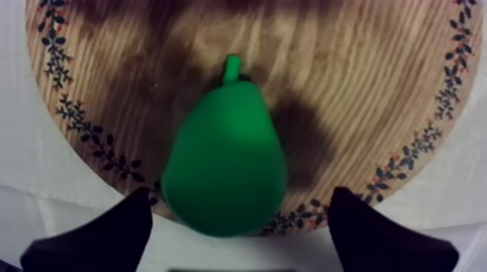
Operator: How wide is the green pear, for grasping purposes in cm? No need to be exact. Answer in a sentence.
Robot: The green pear is approximately 6 centimetres in width.
